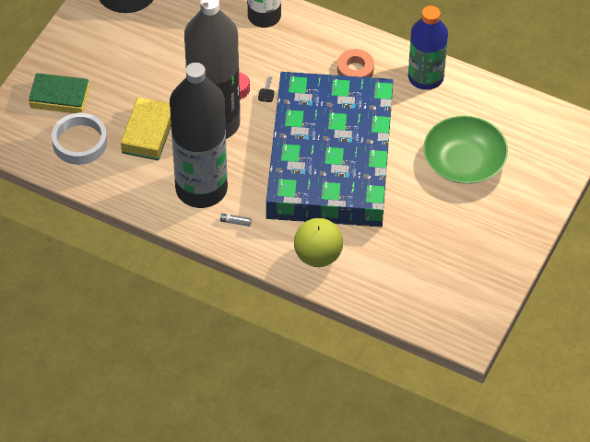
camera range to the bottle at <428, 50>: 3.8 metres.
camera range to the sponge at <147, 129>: 3.8 metres.
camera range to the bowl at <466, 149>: 3.8 metres.
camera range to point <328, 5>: 5.1 metres.
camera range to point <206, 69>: 3.7 metres.
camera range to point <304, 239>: 3.6 metres.
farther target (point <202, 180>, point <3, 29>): Point <3, 29>.
